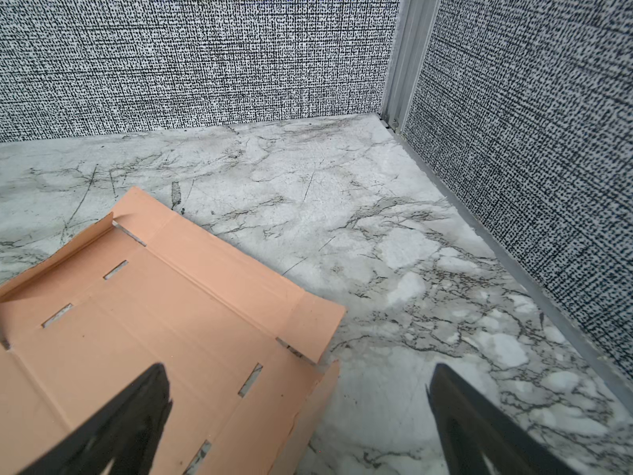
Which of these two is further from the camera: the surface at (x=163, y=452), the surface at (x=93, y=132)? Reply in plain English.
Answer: the surface at (x=93, y=132)
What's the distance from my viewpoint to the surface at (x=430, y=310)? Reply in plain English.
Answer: 20.8 cm or so.
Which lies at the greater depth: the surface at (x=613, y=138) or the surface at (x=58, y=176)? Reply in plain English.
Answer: Farther: the surface at (x=58, y=176)
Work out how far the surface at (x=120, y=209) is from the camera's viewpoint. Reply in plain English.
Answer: Around 25.1 cm.
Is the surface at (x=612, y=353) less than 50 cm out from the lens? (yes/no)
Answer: yes
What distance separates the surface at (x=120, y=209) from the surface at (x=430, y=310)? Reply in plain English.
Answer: The distance is about 29.2 cm.
